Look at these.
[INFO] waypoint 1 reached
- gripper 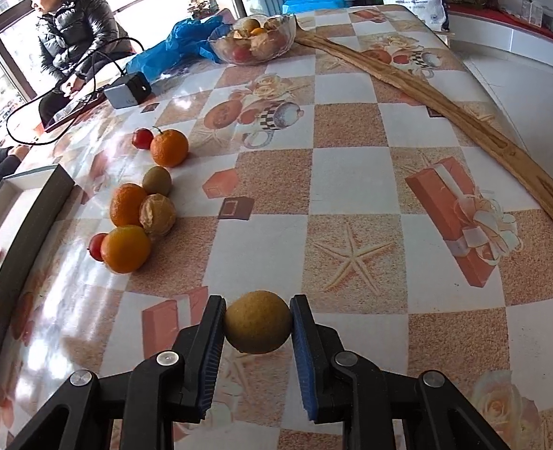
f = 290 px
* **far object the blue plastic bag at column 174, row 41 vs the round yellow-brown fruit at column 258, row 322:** the blue plastic bag
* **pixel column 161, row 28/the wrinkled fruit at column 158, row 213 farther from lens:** pixel column 161, row 28
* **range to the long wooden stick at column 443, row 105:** 212 millimeters
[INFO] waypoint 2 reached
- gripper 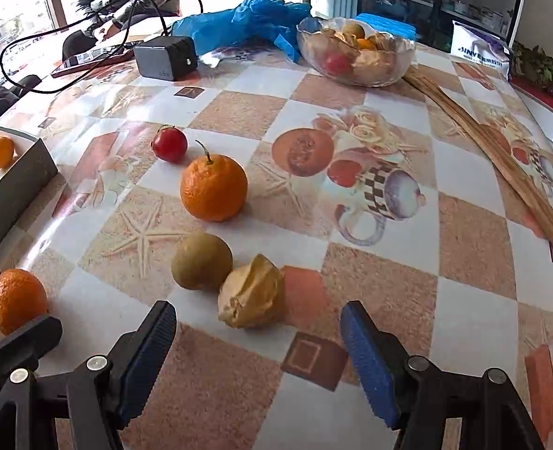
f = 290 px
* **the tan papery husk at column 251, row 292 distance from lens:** 106 millimeters
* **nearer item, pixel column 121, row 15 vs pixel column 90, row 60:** pixel column 90, row 60
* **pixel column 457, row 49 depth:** 1047 millimeters
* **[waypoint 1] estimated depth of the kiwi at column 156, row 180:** 218 millimeters
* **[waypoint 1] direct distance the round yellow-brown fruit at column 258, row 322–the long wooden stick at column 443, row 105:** 238 millimeters
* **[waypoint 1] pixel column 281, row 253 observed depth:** 179 millimeters
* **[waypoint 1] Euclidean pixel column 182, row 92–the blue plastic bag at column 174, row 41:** 122 millimeters
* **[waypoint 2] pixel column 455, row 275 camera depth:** 136 millimeters
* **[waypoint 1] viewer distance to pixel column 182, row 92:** 346 millimeters
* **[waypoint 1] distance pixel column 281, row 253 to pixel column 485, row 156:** 181 millimeters
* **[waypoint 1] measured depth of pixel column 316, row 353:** 78 millimeters
